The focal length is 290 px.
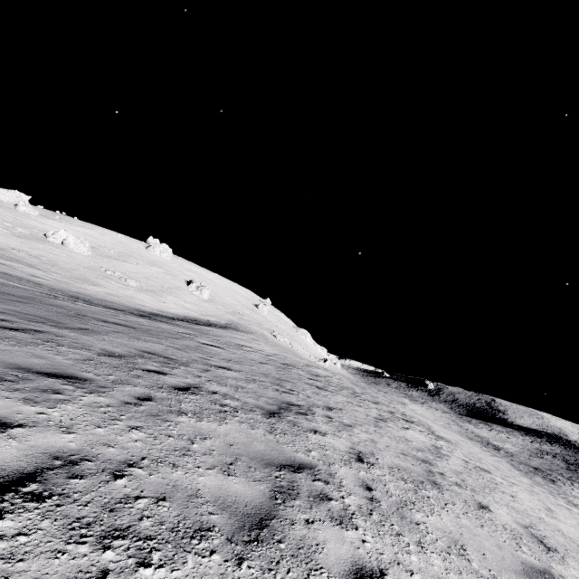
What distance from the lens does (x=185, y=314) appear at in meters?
46.2

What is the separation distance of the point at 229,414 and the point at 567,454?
78.2m

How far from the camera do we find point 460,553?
407 cm

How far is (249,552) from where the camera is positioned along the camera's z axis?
8.39ft

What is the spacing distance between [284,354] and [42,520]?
24791 mm

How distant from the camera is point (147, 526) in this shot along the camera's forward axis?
244cm

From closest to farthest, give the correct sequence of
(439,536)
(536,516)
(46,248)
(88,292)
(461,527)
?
(439,536), (461,527), (536,516), (88,292), (46,248)

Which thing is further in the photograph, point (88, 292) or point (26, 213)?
point (26, 213)

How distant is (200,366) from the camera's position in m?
9.34

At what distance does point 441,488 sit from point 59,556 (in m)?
7.46

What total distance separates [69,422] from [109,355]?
378 cm

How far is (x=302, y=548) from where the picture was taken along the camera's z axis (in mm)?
2850

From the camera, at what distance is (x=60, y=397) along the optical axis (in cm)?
405

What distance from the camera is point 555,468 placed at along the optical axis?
41906 mm

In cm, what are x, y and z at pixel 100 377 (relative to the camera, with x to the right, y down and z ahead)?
(-348, 163, 534)

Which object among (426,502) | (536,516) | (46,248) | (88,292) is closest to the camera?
(426,502)

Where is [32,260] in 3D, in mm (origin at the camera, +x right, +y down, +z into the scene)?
(-32173, -3675, 36188)

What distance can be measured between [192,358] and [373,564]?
8389 millimetres

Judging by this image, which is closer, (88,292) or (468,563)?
(468,563)

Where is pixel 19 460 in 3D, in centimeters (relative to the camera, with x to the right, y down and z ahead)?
(-247, 156, 265)

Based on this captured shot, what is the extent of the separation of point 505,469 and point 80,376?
24246 mm

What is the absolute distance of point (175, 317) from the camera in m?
38.8

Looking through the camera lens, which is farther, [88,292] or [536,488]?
[88,292]
